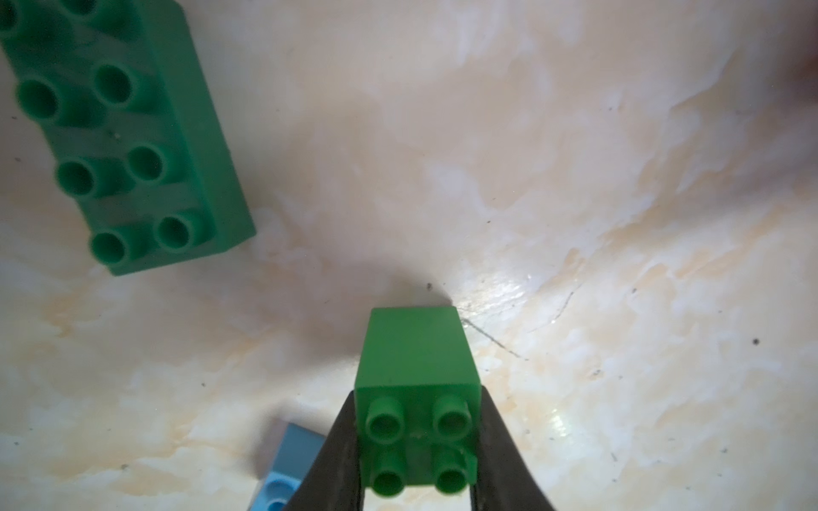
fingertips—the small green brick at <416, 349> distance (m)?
0.027 m
